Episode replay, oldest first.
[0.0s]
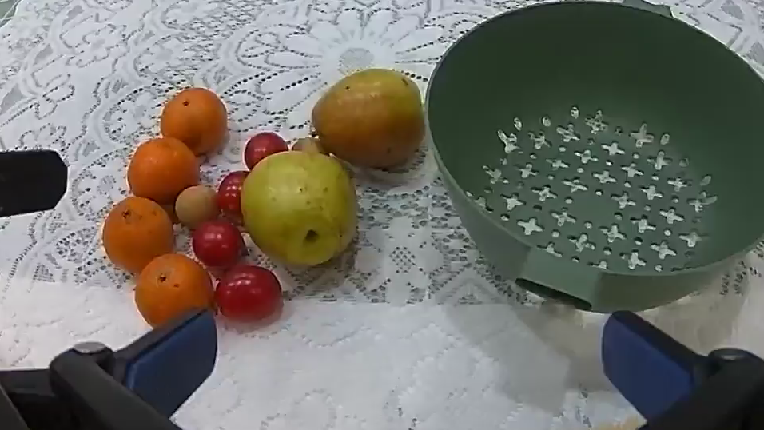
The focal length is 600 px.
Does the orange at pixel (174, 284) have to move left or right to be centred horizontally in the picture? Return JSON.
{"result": "right"}
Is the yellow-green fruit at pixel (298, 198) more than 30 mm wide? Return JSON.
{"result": true}
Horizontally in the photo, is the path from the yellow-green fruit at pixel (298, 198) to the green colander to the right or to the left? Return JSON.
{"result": "right"}
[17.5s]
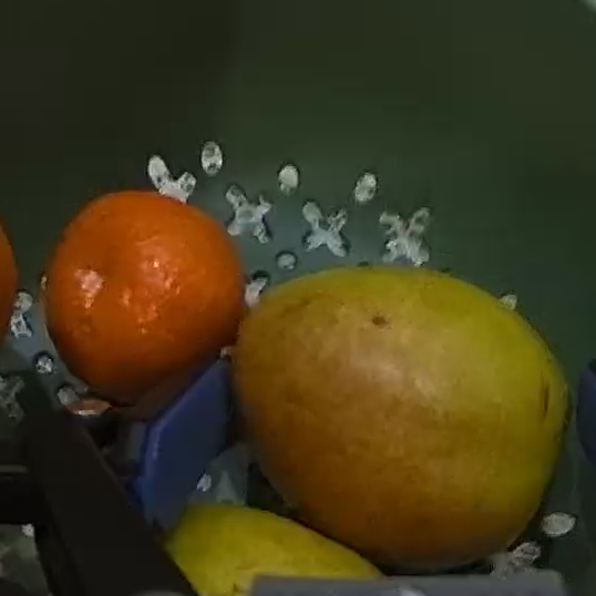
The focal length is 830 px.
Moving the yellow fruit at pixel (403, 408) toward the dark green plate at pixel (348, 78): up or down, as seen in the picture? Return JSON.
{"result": "up"}
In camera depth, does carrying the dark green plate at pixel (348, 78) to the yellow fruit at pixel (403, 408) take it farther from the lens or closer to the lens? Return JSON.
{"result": "closer"}
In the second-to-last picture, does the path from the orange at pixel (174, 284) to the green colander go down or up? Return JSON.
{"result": "up"}
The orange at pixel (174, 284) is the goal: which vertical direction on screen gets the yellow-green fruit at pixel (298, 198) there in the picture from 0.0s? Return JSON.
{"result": "down"}
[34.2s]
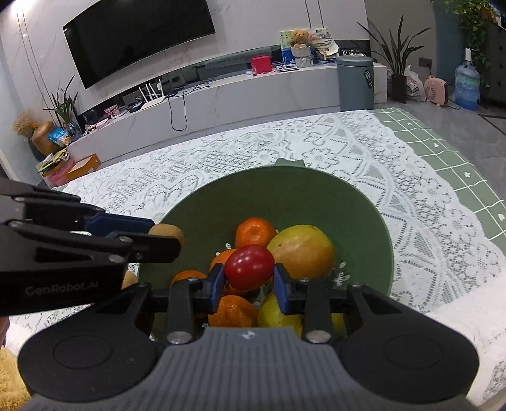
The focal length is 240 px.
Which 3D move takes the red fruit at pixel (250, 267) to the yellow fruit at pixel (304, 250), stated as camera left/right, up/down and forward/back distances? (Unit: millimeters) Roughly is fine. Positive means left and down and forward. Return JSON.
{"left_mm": -44, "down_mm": -2, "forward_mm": 49}
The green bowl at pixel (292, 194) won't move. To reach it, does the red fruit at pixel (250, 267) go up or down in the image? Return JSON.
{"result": "up"}
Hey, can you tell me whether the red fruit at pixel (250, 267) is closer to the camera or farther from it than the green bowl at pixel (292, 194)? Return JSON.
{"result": "closer"}
